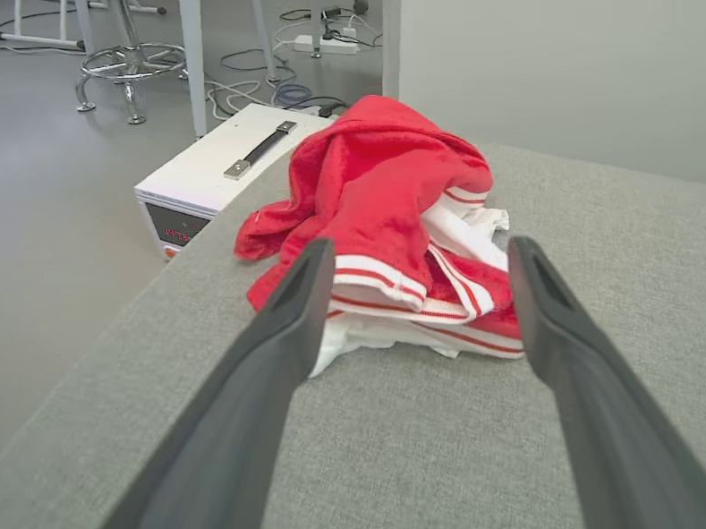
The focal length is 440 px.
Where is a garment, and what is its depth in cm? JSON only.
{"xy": [390, 180], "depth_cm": 24.9}
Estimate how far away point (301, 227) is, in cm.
28.8
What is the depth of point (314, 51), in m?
1.560
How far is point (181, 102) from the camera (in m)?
1.314
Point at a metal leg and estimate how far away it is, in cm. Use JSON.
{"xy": [315, 12], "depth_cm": 151.2}
